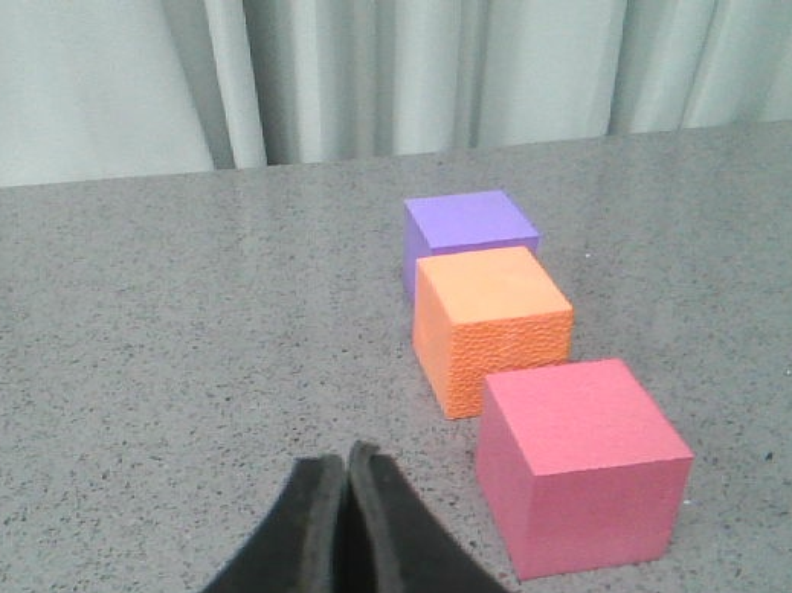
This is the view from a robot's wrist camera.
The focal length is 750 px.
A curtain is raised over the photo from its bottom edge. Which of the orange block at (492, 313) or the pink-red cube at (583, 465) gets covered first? the pink-red cube
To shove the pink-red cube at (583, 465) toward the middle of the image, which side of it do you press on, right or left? right
